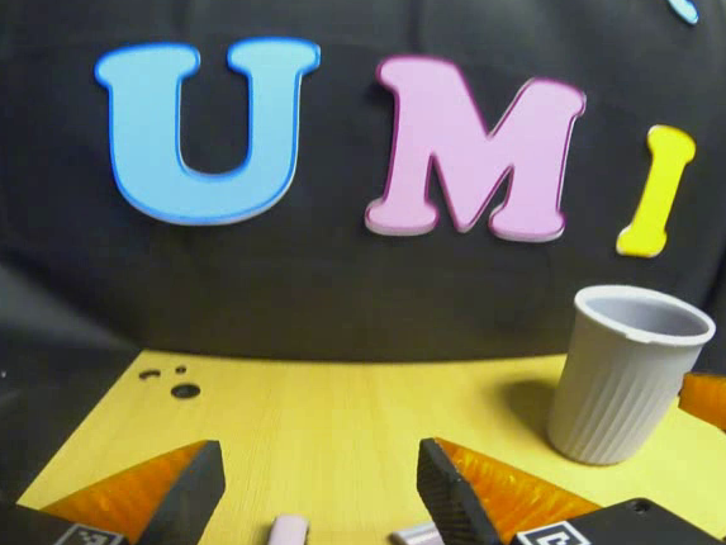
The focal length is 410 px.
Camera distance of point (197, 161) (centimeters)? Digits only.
58.4

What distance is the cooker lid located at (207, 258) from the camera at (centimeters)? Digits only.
Cooker lid not found

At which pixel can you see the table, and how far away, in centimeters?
(337, 410), 67.8 centimetres

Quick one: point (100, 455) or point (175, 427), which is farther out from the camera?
point (175, 427)

